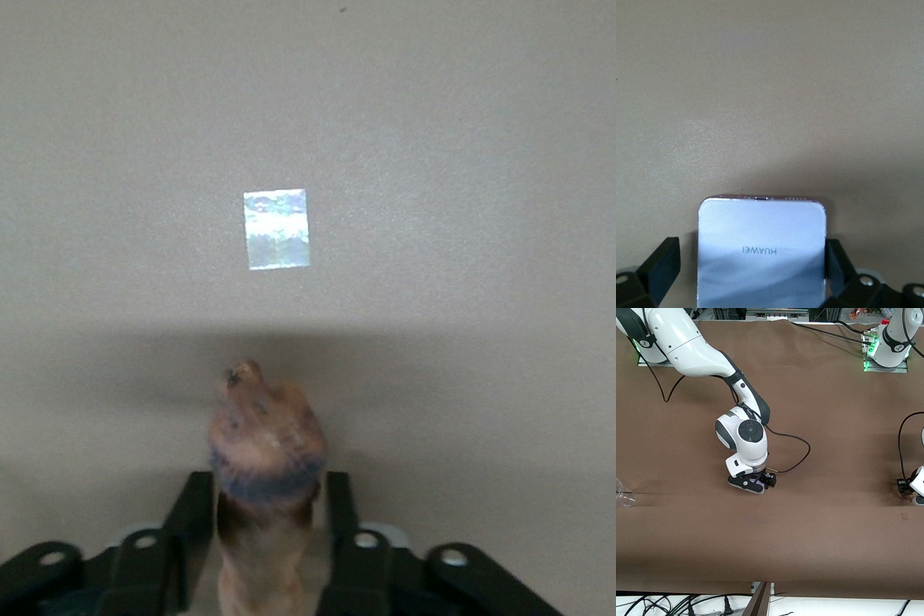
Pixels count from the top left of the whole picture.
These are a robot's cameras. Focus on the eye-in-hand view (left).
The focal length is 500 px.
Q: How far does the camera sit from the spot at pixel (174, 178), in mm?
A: approximately 188 mm
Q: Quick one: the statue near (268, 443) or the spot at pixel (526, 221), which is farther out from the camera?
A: the spot at pixel (526, 221)
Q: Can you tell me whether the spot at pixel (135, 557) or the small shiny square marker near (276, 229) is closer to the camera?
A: the spot at pixel (135, 557)
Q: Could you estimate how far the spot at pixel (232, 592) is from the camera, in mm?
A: approximately 149 mm
